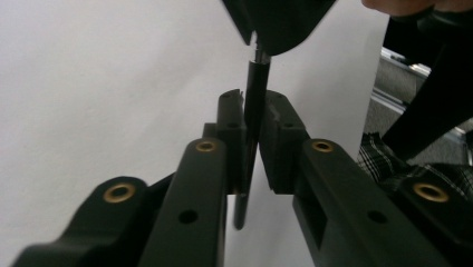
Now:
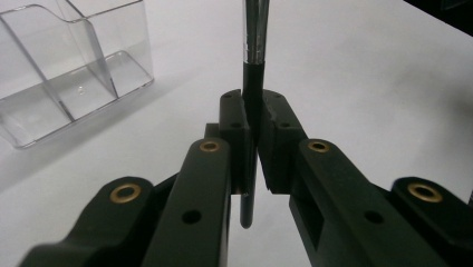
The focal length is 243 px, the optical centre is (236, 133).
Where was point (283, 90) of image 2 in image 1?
[129, 82]
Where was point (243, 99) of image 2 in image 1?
on the gripper
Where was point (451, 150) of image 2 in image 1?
[337, 106]
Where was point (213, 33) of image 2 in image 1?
[21, 25]
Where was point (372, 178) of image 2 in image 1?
hidden
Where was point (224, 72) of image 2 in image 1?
[39, 77]
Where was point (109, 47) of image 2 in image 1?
out of view
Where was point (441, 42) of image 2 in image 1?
out of view
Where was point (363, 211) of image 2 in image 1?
on the gripper
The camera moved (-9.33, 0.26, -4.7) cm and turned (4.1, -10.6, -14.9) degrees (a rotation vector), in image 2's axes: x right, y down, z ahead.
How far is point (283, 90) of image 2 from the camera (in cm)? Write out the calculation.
Match in image 1: (129, 82)
Lens distortion: small
With the camera's turn undone = (129, 82) rotated by (-4.1, 10.6, 14.9) degrees = (193, 84)
Parallax in x = 193 - 283 = -90 px
Pixels from centre = 193 - 236 = -43 px
Depth = (focal length * move right - pixels from centre * move ahead) / parallax = (243 * (-9.33) - (-43) * (-4.7)) / (-90) = (-2267.19 - 202.1) / (-90) = -2469.29 / (-90) = 27.4 cm
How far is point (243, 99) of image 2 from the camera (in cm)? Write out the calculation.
Match in image 1: it moves with the camera, so can't triangulate
Estimated depth ~ 10.7 cm
